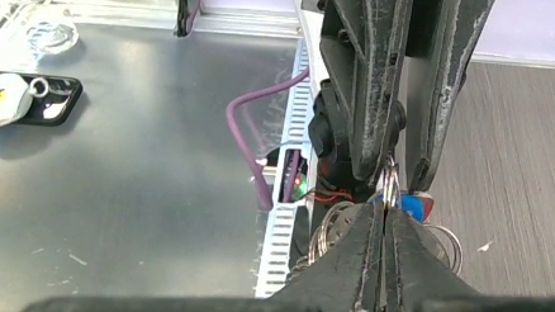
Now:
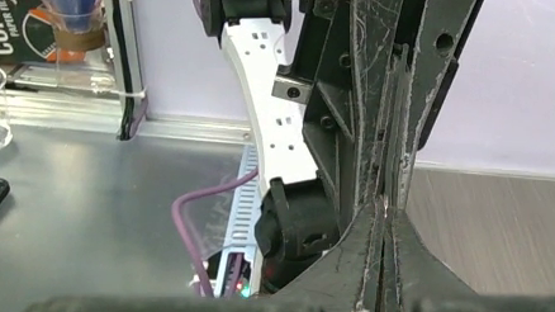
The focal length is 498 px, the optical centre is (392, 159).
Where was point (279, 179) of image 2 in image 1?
[328, 81]
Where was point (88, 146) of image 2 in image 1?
[148, 43]
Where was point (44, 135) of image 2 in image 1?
[108, 32]
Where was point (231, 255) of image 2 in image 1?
[288, 152]
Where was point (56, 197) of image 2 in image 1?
[124, 95]
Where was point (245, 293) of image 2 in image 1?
[303, 188]
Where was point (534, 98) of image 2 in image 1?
out of view
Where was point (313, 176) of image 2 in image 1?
hidden
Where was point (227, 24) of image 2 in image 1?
out of view
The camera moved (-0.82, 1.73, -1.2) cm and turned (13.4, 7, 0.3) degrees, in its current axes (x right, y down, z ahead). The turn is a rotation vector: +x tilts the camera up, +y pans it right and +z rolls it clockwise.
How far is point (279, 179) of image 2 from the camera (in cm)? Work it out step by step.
In image 1: (328, 81)
Lens distortion: small
Corrected for the turn = (328, 81) rotated by (-13.4, -7, -0.3) degrees = (265, 198)
Disparity in y = 198 - 179 = 19 px
Pixels from centre = 198 - 159 = 39 px
Depth = (focal length * move down - pixels from centre * move ahead) / disparity = (498 * 1.73 - 39 * (-1.2)) / 19 = (861.54 - (-46.8)) / 19 = 908.34 / 19 = 47.8 cm
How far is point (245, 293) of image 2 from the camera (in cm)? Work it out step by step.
In image 1: (303, 188)
Lens distortion: small
Corrected for the turn = (303, 188) rotated by (-13.4, -7, -0.3) degrees = (233, 312)
Disparity in y = 312 - 293 = 19 px
Pixels from centre = 312 - 159 = 153 px
Depth = (focal length * move down - pixels from centre * move ahead) / disparity = (498 * 1.73 - 153 * (-1.2)) / 19 = (861.54 - (-183.6)) / 19 = 1045.14 / 19 = 55.0 cm
